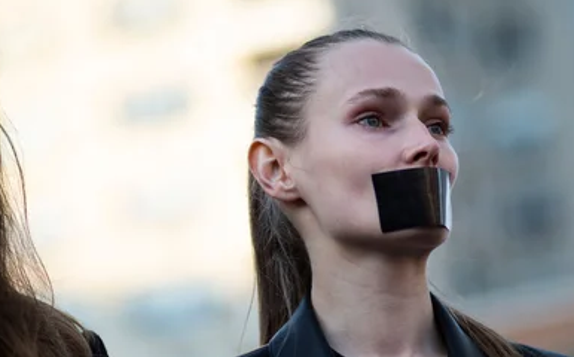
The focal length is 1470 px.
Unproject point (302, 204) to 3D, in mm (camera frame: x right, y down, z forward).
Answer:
(35, 58, 3268)

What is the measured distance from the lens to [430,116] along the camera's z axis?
10.5ft

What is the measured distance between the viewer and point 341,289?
124 inches

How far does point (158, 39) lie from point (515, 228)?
41.2 feet

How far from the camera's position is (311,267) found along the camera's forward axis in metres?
3.34

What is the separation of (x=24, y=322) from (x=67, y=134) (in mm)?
34380

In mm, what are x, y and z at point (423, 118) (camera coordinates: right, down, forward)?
(296, -131, 3182)

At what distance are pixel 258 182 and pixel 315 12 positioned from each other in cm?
3187

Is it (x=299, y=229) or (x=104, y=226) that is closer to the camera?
(x=299, y=229)

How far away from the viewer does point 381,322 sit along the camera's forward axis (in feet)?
10.2

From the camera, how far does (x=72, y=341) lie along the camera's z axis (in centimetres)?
325

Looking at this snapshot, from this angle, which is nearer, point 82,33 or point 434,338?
point 434,338

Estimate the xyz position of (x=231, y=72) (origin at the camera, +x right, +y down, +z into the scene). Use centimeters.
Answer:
(-133, -254, 3525)

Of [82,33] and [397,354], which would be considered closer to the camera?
[397,354]

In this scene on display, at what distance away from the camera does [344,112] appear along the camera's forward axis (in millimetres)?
3171

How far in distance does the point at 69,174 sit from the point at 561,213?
46.4ft

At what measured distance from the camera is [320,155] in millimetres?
3158

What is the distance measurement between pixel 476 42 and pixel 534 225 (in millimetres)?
5884

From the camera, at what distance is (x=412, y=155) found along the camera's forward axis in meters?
3.04

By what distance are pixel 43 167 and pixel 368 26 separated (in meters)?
34.0

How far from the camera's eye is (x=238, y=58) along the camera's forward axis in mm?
35317
